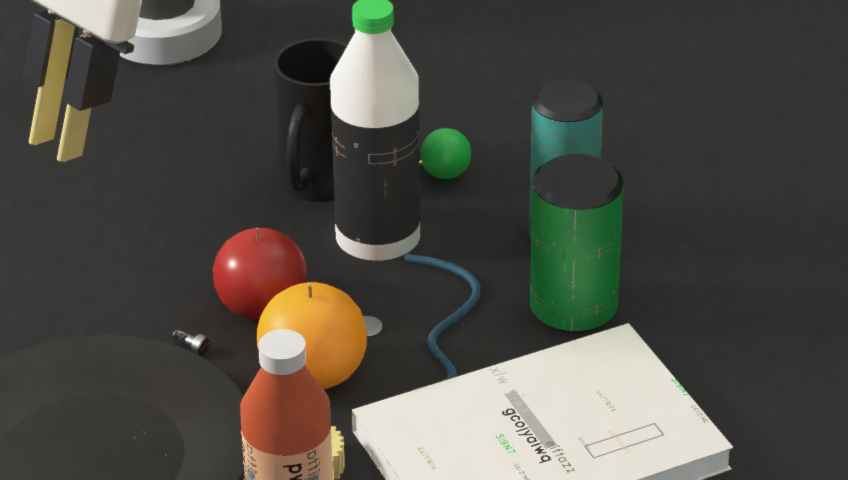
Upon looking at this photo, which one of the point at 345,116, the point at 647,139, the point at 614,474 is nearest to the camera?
the point at 614,474

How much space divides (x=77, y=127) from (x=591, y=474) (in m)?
0.436

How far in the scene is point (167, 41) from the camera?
225.5 cm

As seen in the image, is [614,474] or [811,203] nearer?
[614,474]

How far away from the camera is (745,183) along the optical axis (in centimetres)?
213.3

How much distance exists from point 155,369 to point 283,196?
24.3cm

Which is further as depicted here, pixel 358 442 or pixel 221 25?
pixel 221 25

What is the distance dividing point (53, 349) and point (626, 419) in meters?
0.421

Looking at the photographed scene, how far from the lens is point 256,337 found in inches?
78.11

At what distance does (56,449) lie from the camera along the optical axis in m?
1.881

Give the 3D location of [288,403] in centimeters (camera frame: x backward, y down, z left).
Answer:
(-171.2, 10.5, 8.7)

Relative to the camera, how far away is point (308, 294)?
1907 mm

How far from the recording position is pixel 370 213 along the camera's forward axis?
2.030m

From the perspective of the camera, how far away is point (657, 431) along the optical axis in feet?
6.120

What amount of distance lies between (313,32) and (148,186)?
0.257 meters

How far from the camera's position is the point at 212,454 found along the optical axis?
1864 mm

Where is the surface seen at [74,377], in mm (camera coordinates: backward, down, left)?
(-1935, 100, 253)
